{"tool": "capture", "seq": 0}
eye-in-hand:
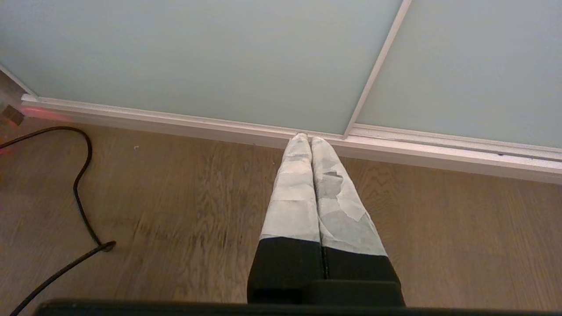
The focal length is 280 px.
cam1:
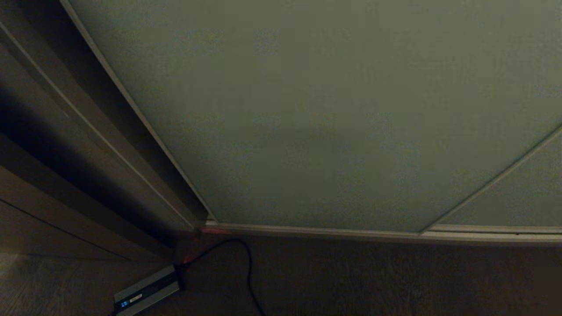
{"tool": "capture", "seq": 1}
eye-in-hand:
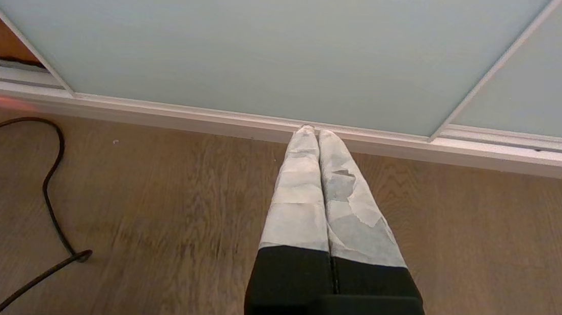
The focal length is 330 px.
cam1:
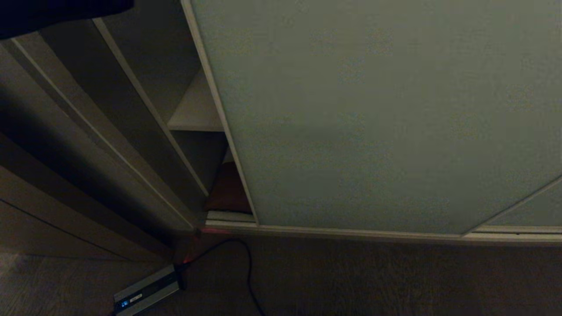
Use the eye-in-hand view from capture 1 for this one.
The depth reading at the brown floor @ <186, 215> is 0.704 m.
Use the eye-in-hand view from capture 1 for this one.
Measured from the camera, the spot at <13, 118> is 0.784 m away.
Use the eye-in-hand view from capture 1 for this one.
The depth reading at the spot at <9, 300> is 0.617 m.
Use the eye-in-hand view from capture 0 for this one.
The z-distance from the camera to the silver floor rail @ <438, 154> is 0.725 m.
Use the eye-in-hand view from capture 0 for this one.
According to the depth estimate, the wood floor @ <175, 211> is 0.698 m from the camera.
